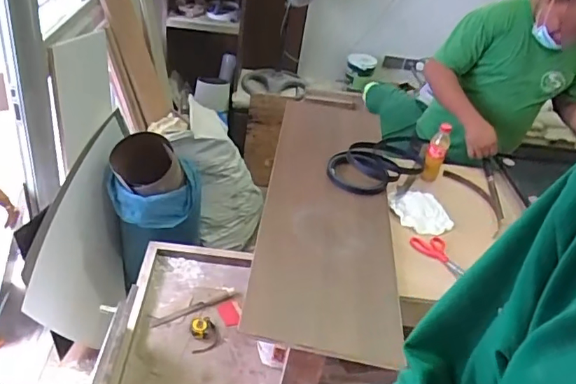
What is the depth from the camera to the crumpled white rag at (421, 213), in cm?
146.8
